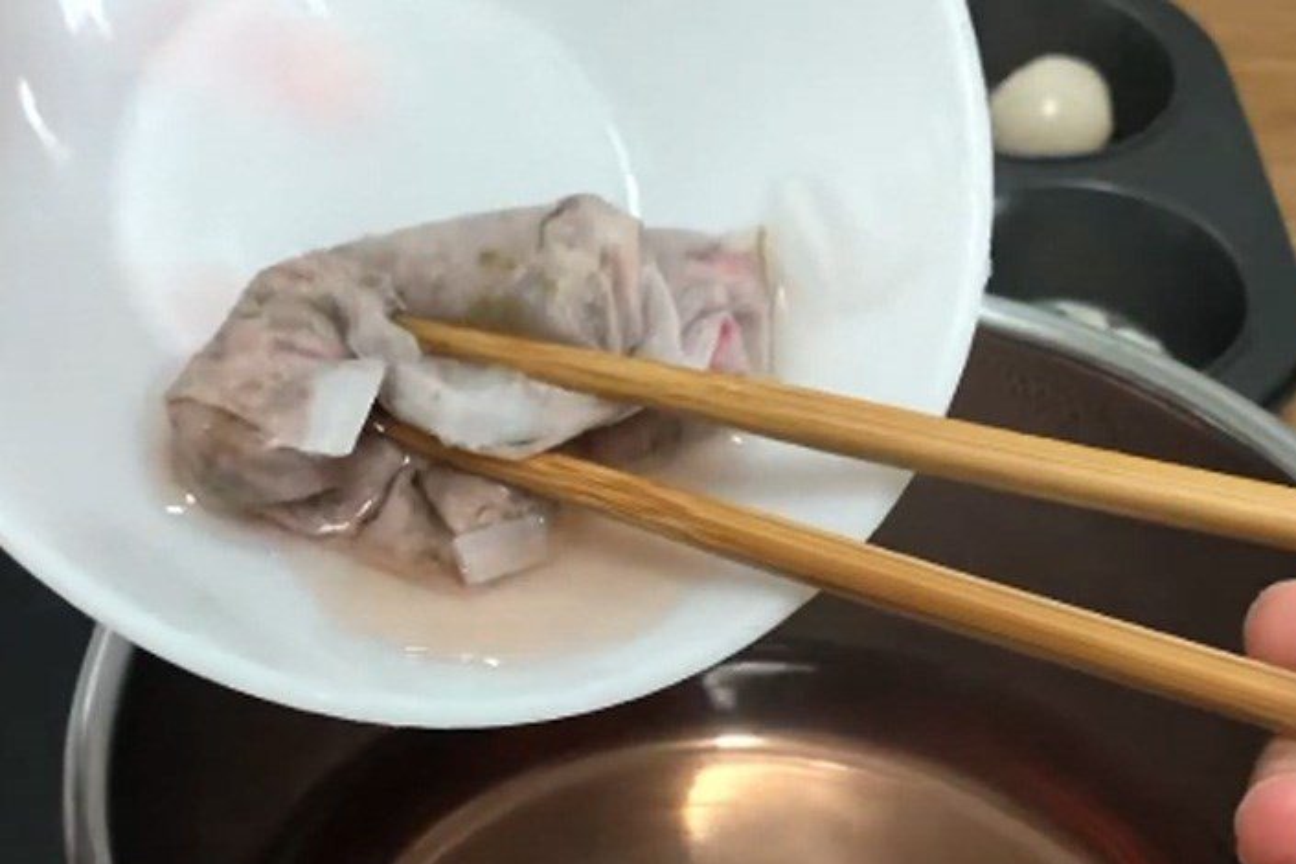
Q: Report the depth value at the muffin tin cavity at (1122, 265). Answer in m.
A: 0.691 m
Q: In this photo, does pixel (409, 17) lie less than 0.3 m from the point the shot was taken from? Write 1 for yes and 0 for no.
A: 0
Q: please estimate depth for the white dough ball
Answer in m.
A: 0.706 m
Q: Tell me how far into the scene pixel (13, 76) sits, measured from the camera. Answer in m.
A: 0.514 m
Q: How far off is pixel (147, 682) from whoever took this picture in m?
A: 0.535 m
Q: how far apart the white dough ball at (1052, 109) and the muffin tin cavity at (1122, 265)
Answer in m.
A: 0.044 m
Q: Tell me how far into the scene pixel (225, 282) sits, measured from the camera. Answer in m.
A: 0.535 m
